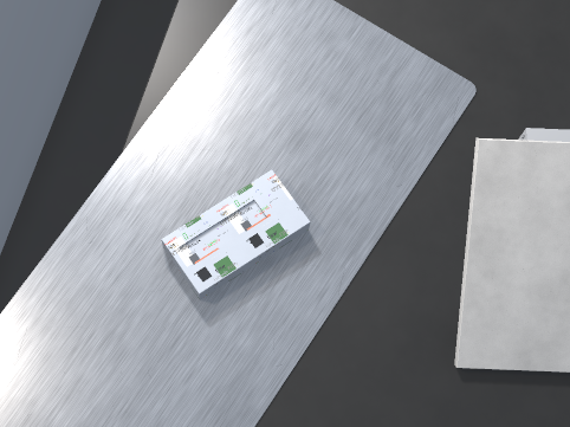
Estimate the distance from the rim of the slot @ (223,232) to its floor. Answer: Roughly 0.3 cm.
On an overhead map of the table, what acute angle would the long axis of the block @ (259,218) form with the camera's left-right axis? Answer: Roughly 35°.
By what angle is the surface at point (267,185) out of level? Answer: Roughly 0°.
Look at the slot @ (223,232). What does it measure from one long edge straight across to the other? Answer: Roughly 2.5 cm.
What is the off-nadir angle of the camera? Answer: Roughly 20°.
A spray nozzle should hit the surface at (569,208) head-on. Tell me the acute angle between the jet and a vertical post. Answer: Roughly 29°.
